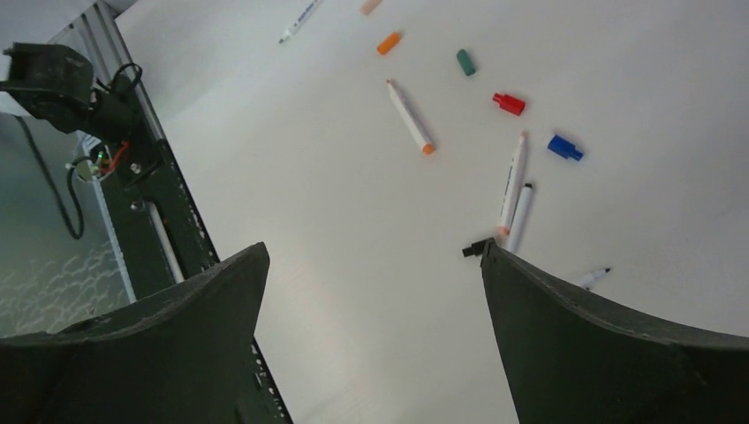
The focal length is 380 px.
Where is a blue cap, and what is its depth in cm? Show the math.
Position in the image: (560, 146)
Edge pixels: (551, 140), (580, 158)
Size in pixels = sqrt((580 - 551)^2 + (158 - 140)^2) = 34 px
True size ≈ 3.3 cm
Distance = focal length * true size / size in pixels = 380 * 3.3 / 34 = 36.9 cm
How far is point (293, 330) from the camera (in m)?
0.413
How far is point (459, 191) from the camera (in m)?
0.402
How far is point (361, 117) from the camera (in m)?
0.462
